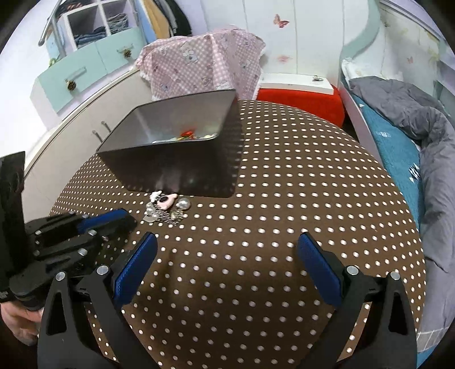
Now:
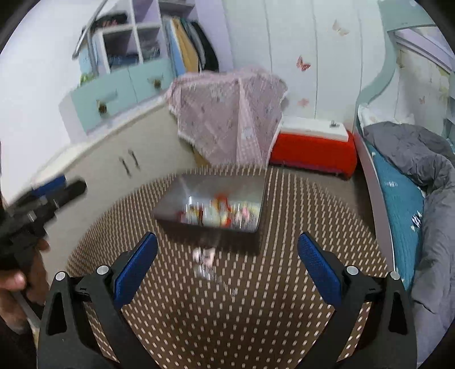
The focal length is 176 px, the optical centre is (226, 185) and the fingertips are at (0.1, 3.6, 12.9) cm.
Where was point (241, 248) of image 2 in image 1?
[207, 184]
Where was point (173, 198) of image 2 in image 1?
[128, 133]
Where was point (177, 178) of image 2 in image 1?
[133, 112]
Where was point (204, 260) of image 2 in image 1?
[161, 200]
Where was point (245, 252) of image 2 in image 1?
[213, 191]
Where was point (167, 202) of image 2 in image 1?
[120, 137]
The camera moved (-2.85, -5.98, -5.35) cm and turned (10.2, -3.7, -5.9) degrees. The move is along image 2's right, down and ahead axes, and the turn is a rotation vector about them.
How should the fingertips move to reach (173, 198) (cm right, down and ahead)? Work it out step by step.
Match in image 1: (128, 133)
Lens distortion: too large to triangulate
Depth by eye ≈ 26.2 cm
Right of the camera ≈ -8.1 cm
Down from the camera ≈ 2.0 cm
From the fingertips = (right, down, depth) - fingertips = (-8.1, 2.0, 26.2) - (0.1, 3.6, 12.9) = (-8.2, -1.6, 13.3) cm
Between the fingers? no
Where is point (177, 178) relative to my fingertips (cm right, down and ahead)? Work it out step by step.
Match in image 1: (133, 112)
Lens distortion: too large to triangulate
Depth by eye ≈ 27.1 cm
Right of the camera ≈ -7.7 cm
Down from the camera ≈ -1.0 cm
From the fingertips = (right, down, depth) - fingertips = (-7.7, -1.0, 27.1) - (0.1, 3.6, 12.9) = (-7.8, -4.6, 14.2) cm
Between the fingers? no
